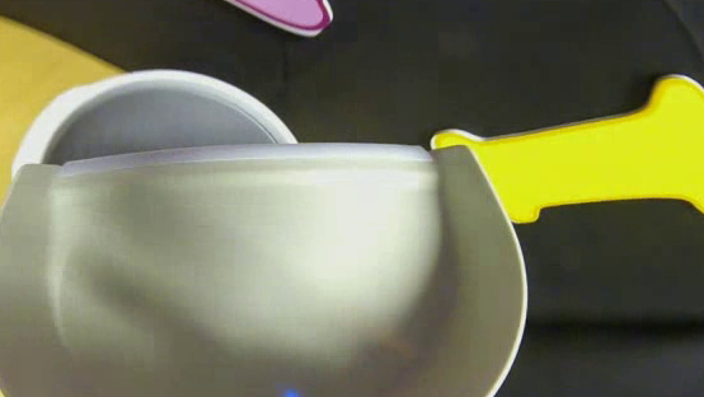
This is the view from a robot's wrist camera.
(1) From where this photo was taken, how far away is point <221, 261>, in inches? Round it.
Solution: Close to 6 in.
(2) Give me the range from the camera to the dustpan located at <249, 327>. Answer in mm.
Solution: The depth is 154 mm.
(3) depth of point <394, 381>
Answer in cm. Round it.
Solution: Close to 15 cm.
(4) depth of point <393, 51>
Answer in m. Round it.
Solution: 0.35 m or so.
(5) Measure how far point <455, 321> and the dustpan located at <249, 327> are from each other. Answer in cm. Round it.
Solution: It comes to 9 cm.
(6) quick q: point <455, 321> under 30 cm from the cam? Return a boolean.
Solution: true
